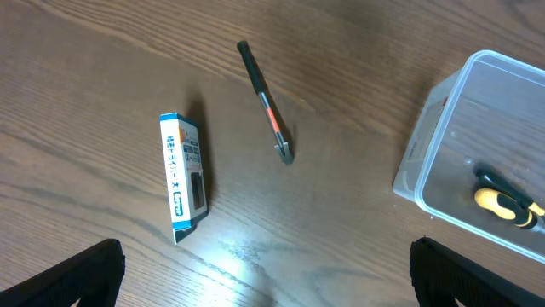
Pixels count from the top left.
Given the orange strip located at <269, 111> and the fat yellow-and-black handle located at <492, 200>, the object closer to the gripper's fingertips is the orange strip.
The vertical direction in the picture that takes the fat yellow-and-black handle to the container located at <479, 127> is up.
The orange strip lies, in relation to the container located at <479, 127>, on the left side of it in the image.
